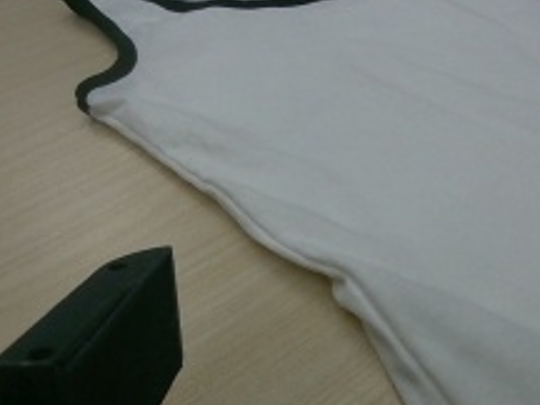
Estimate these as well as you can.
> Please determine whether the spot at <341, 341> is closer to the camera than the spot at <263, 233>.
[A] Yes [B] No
A
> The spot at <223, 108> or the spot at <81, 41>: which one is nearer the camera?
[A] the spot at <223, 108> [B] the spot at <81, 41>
A
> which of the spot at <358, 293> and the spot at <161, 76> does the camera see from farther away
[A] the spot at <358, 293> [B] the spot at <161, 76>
B
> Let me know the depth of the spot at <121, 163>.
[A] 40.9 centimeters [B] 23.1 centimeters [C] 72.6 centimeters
B
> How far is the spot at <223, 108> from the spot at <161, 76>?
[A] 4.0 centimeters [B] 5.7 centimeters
B
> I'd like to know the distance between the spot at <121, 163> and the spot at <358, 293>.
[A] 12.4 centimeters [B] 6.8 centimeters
A
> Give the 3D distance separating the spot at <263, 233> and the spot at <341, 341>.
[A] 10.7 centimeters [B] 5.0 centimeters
B
